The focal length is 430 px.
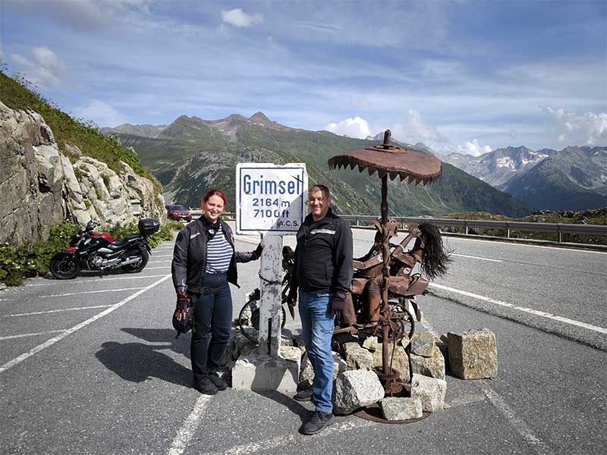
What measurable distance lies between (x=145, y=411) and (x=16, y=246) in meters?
8.32

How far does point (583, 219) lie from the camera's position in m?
26.0

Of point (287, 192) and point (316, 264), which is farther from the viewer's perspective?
point (287, 192)

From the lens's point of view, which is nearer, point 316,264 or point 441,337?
point 316,264

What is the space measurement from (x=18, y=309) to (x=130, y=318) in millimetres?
2231

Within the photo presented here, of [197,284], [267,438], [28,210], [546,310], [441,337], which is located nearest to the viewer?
[267,438]

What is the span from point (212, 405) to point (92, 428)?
1014mm

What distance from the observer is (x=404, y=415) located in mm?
3799

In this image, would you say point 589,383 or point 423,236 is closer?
point 589,383

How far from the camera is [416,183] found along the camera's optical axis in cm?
419

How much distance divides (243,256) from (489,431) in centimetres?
289

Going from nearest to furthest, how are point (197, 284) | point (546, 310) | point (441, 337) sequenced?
point (197, 284) < point (441, 337) < point (546, 310)

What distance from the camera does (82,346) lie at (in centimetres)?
566

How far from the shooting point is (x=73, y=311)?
7.38 metres

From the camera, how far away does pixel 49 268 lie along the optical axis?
10.3m

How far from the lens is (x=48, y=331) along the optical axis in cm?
626

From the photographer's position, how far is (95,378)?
4656mm

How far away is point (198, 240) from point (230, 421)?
5.57 ft

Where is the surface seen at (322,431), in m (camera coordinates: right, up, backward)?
(0.16, -1.73, -3.65)

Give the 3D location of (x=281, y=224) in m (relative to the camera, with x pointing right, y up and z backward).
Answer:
(-0.24, 0.03, -4.70)

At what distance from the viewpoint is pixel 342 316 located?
15.5 feet

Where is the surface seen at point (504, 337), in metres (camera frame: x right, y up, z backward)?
(2.75, -1.49, -5.89)

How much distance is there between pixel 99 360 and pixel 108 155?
18.5 meters
